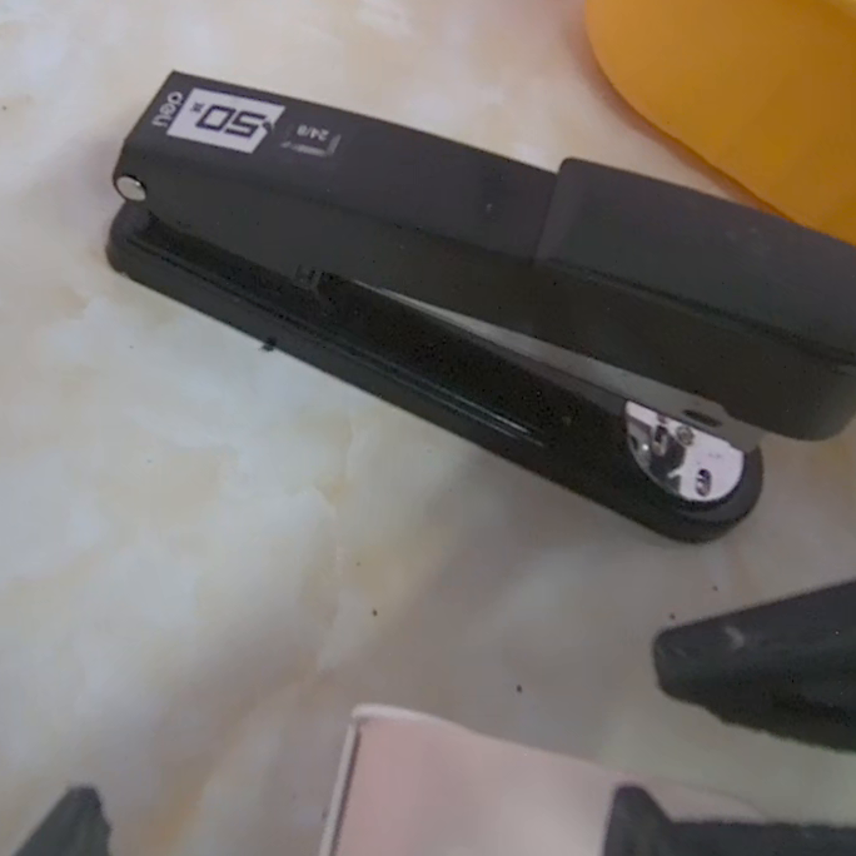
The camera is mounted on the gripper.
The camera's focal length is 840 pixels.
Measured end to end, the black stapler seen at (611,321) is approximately 139 mm.
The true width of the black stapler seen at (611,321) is 55 mm.
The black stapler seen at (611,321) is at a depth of 147 mm.
